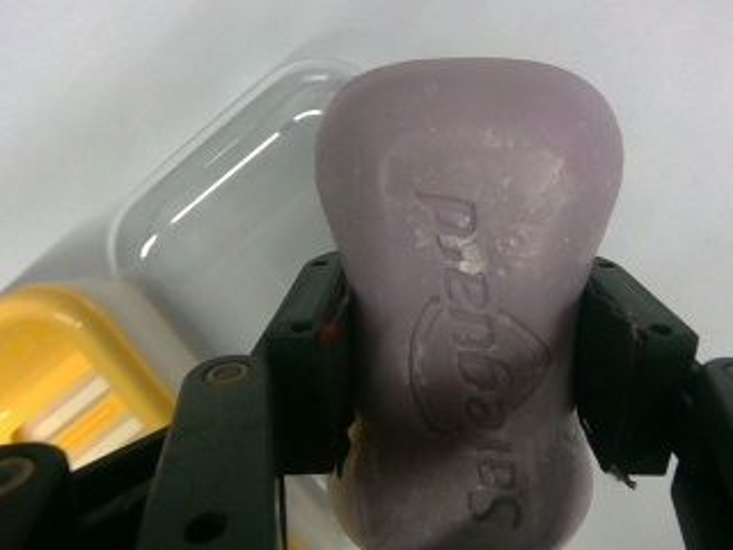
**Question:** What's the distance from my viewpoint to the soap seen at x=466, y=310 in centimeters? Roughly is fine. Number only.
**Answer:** 7

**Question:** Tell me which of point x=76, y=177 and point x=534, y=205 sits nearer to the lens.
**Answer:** point x=534, y=205

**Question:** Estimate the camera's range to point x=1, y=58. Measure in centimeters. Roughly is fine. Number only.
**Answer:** 17

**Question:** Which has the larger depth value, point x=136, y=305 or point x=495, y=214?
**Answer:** point x=136, y=305

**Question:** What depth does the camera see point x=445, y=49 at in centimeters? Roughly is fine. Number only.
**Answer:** 15

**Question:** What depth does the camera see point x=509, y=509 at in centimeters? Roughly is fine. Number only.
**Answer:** 7

